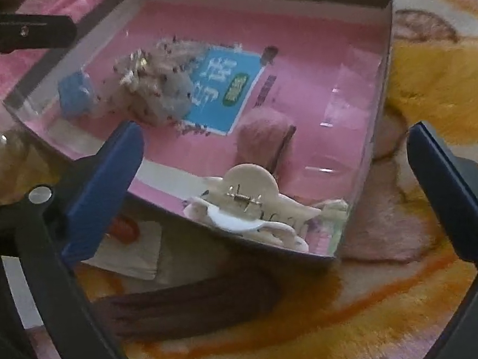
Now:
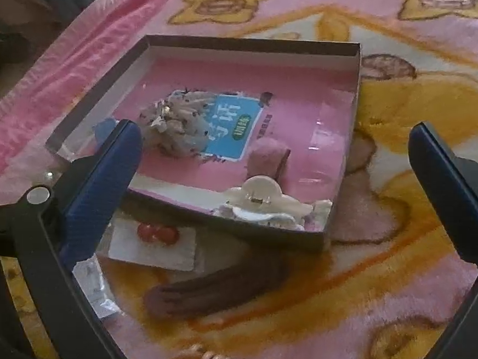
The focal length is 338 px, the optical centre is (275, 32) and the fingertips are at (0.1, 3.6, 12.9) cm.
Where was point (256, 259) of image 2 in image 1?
[239, 273]
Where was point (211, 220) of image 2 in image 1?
[180, 219]
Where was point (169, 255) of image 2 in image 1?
[125, 257]
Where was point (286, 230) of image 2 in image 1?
[279, 247]
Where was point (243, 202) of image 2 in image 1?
[225, 199]
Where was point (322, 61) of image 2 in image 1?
[344, 12]
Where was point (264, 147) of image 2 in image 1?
[261, 121]
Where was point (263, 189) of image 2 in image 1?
[253, 183]
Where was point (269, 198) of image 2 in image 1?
[260, 197]
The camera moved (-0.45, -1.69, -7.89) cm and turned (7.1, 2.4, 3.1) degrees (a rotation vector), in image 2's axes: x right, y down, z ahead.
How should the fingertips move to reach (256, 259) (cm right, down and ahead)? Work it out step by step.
Same point in image 1: (239, 273)
Lens distortion: significant, but it mostly cancels in the depth
With the camera's turn undone = (239, 273) rotated by (-7.1, -2.4, -3.1) degrees = (236, 346)
Parallax in y = 346 - 259 = 87 px
Pixels from centre = 346 - 32 = 314 px
Depth = (focal length · move down - pixels from centre · move ahead) / parallax = (338 · (-1.69) - 314 · (-7.89)) / 87 = (-571.22 - (-2477.46)) / 87 = 1906.24 / 87 = 21.9 cm
Right of the camera ≈ -1.5 cm
Down from the camera ≈ 17.7 cm
Offset = (right, down, depth) - fingertips = (-1.5, 17.7, 21.9) - (0.1, 3.6, 12.9) = (-1.6, 14.1, 9.0) cm
Between the fingers? no
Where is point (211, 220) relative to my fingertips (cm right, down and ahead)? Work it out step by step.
Same point in image 1: (180, 219)
Lens distortion: significant, but it mostly cancels in the depth
With the camera's turn undone = (180, 219) rotated by (-7.1, -2.4, -3.1) degrees = (168, 287)
Parallax in y = 287 - 220 = 67 px
Pixels from centre = 287 - 32 = 255 px
Depth = (focal length · move down - pixels from centre · move ahead) / parallax = (338 · (-1.69) - 255 · (-7.89)) / 67 = (-571.22 - (-2011.95)) / 67 = 1440.73 / 67 = 21.5 cm
Right of the camera ≈ -4.6 cm
Down from the camera ≈ 13.7 cm
Offset = (right, down, depth) - fingertips = (-4.6, 13.7, 21.5) - (0.1, 3.6, 12.9) = (-4.7, 10.1, 8.6) cm
Between the fingers? no
